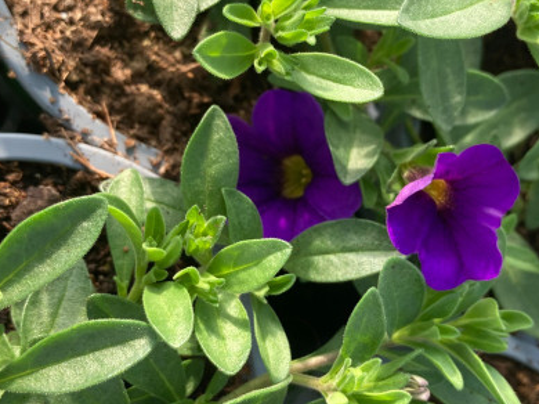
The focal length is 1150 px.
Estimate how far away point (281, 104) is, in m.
0.273
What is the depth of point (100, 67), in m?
0.269
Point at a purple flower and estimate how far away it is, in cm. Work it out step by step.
Location: (290, 165)
Edge pixels: (266, 92), (311, 224)
Apparent span = √((311 - 266)² + (224 - 92)²) = 139 px
Real span ≈ 3.4 cm
Depth = focal length × real span / apparent span = 1150 × 3.4 / 139 = 28.1 cm
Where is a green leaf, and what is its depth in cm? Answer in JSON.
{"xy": [78, 357], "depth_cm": 21.0}
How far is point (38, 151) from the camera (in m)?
0.251
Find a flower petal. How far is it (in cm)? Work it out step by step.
Location: (288, 217)
Edge pixels: (261, 219), (322, 216)
Apparent span = √((322 - 261)² + (219 - 216)²) = 61 px
Real span ≈ 1.5 cm
Depth = focal length × real span / apparent span = 1150 × 1.5 / 61 = 28.3 cm
